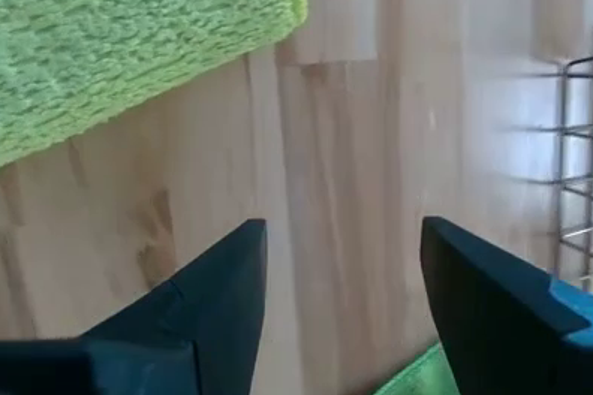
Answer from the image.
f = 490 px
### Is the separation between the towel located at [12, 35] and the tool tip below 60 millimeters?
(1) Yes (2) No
2

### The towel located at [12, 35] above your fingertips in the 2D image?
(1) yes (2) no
1

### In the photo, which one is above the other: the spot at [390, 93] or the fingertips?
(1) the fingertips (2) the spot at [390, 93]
2

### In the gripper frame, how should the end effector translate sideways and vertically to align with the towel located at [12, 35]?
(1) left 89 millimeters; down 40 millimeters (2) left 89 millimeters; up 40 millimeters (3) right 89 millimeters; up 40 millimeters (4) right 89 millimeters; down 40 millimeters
2

